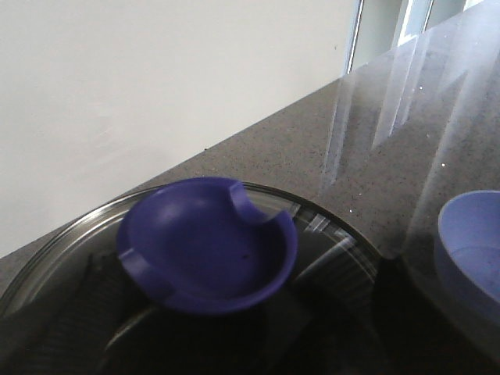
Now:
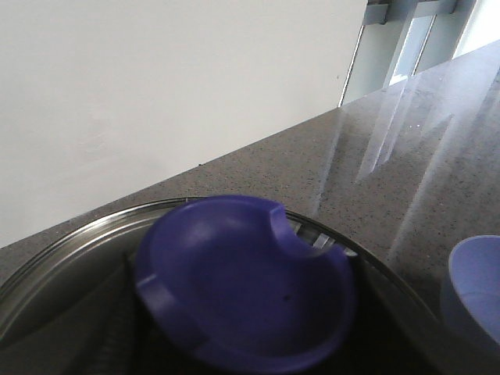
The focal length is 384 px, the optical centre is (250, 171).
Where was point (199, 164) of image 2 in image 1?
[205, 149]
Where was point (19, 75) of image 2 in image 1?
[25, 86]
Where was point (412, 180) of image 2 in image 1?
[413, 144]
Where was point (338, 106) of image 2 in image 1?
[340, 77]
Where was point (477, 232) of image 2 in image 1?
[478, 189]
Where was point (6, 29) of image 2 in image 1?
[8, 46]
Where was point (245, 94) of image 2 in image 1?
[242, 76]
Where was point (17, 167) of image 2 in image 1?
[36, 169]
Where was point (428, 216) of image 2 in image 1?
[429, 178]
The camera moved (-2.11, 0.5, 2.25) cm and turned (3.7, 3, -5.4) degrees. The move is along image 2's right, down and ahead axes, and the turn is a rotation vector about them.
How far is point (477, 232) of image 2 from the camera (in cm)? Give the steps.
Match in image 1: (478, 189)
Lens distortion: small
Without the rotation = (478, 189) rotated by (-3.7, -3, 5.4) degrees = (449, 233)
Disparity in x = 449 - 477 = -28 px
Pixels from centre = 449 - 250 = 199 px
Depth = (focal length * move right - pixels from centre * move ahead) / disparity = (384 * (-2.11) - 199 * 2.25) / (-28) = (-810.24 - 447.75) / (-28) = -1257.99 / (-28) = 44.9 cm
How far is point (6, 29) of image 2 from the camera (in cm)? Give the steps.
Match in image 1: (8, 46)
Lens distortion: small
Without the rotation = (8, 46) rotated by (-3.7, -3, 5.4) degrees = (-3, 46)
Disparity in y = 46 - 29 = 17 px
Pixels from centre = 46 - 171 = -125 px
Depth = (focal length * move down - pixels from centre * move ahead) / disparity = (384 * 0.5 - (-125) * 2.25) / 17 = (192 - (-281.25)) / 17 = 473.25 / 17 = 27.8 cm
